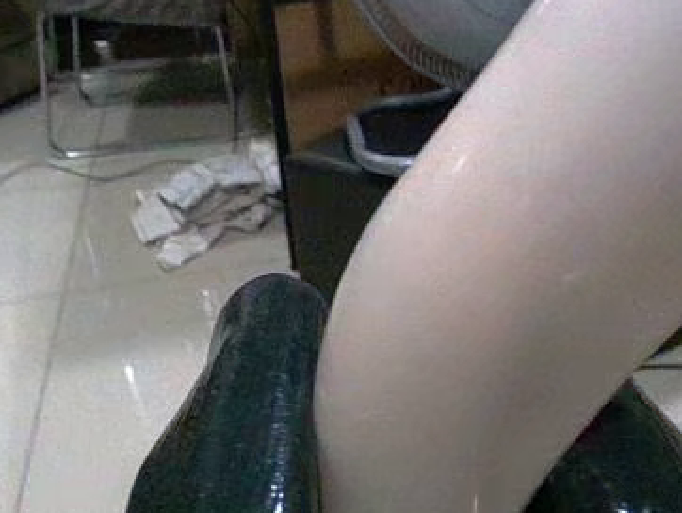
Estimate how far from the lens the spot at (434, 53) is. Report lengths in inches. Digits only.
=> 33.1
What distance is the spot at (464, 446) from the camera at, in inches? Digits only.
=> 2.4
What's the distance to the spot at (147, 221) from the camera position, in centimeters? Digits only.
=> 140.9
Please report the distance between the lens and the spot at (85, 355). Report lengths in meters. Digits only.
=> 1.127
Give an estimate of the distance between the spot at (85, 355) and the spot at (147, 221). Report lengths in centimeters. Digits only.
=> 35.2
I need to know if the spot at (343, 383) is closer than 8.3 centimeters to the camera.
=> Yes
